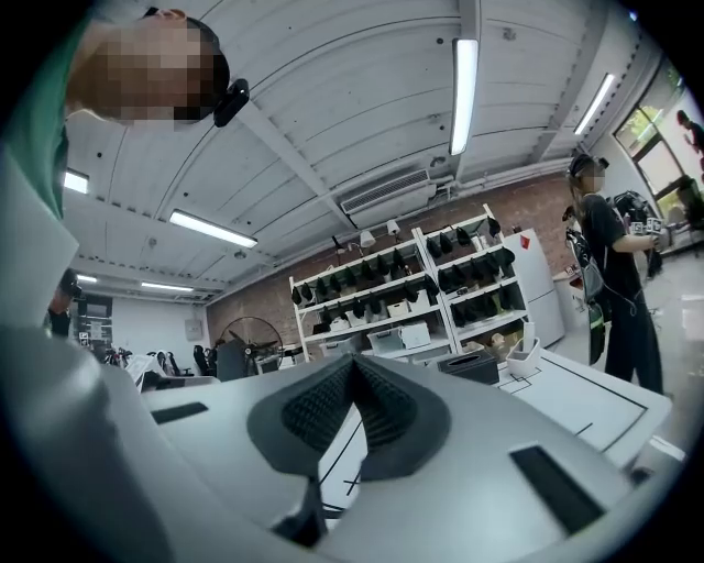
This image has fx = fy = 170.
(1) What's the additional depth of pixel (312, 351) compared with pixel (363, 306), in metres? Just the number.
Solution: 0.82
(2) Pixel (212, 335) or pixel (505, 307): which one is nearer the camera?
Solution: pixel (505, 307)
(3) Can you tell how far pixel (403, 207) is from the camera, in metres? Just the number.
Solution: 2.62
